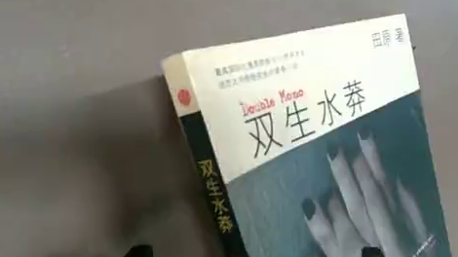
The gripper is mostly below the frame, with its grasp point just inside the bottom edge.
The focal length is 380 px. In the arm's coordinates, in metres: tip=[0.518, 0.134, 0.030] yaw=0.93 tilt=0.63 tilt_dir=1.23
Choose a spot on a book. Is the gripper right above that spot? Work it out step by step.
Book: pixel (326, 175)
Spot straight below the gripper: (259, 254)
Gap right in the image ≈ 0.038 m
Gap up in the image ≈ 0.031 m
Image right, in the arm's axes = (cos(yaw), sin(yaw)) = (cos(0.93), sin(0.93)) = (0.598, 0.802)
Image up, in the arm's axes = (-sin(yaw), cos(yaw)) = (-0.802, 0.598)
Move = gap right · image right + gap up · image up = 0.038 · (0.598, 0.802) + 0.031 · (-0.802, 0.598) = (-0.002, 0.049) m
New position = tip + move = (0.518, 0.134) + (-0.002, 0.049) = (0.516, 0.183) m
Distance to move = √((-0.002)² + 0.049²) = 0.049 m
Lined up (within 0.02 m)? 0.049 ≥ 0.02, so no
